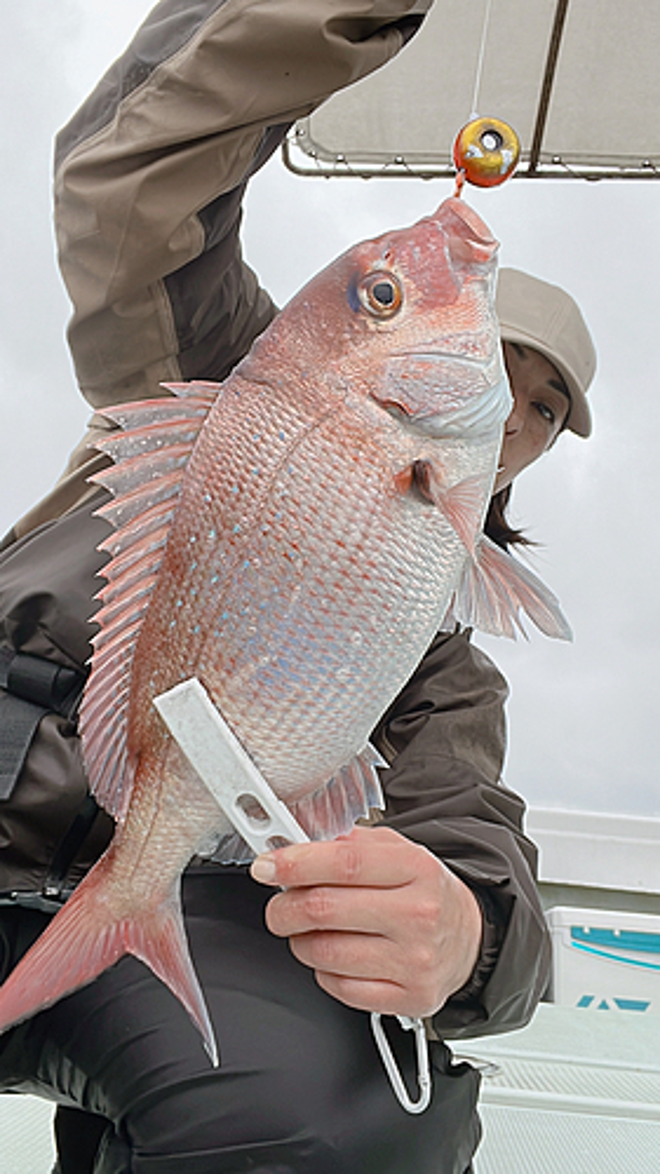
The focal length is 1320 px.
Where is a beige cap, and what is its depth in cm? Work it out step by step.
Location: (550, 334)
Opposite edges: (510, 271), (590, 430)
Size in pixels = √((590 − 510)² + (430 − 271)²) = 178 px
Real size ≈ 14.0 cm
Depth = focal length × real size / size in pixels = 1320 × 14.0 / 178 = 103.8 cm
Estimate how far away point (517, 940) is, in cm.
66.8
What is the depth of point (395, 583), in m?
0.49
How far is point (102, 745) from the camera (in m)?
0.52
